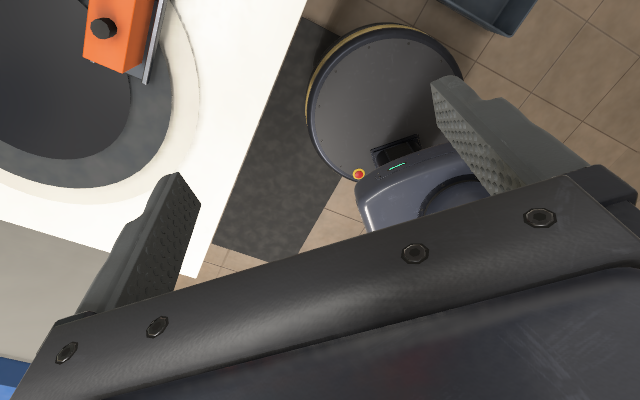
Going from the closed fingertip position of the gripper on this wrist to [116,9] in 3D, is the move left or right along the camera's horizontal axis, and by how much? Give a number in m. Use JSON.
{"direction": "left", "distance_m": 0.237}

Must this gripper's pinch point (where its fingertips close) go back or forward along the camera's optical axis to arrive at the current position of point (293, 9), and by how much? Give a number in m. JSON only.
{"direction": "forward", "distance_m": 0.354}

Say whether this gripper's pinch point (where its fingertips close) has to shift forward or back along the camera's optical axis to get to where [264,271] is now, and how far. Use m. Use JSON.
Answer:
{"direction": "back", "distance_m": 0.084}

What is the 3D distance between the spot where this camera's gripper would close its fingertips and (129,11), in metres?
0.409

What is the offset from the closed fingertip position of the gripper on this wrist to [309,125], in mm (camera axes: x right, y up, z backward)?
(-32, 249, -1152)

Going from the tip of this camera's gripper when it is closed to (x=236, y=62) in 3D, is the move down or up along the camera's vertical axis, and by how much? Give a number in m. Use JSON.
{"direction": "up", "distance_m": 0.187}

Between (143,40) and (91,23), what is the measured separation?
8.1 centimetres

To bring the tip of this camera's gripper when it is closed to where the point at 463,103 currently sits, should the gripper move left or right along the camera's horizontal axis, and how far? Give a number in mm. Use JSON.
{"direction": "right", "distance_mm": 54}

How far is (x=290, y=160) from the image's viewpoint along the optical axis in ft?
5.453

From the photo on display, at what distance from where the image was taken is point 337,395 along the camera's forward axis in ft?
0.154

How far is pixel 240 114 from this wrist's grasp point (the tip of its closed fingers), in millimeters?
467

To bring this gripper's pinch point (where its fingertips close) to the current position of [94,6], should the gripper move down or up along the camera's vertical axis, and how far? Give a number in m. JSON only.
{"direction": "up", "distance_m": 0.208}

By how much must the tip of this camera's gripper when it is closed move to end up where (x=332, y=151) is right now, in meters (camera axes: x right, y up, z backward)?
(0.054, 0.162, -1.206)

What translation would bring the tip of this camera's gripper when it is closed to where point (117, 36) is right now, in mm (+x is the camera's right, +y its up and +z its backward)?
(-245, 181, -291)

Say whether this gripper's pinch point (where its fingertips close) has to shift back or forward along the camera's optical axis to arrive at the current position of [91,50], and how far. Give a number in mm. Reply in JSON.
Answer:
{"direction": "forward", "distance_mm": 299}

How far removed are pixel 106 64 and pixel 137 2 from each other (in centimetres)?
8.9

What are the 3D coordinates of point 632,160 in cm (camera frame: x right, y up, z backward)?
(149.2, 18.9, -171.3)

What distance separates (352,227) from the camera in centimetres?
189.3

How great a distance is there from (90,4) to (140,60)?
0.094 metres

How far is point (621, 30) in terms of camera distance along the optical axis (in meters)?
1.403
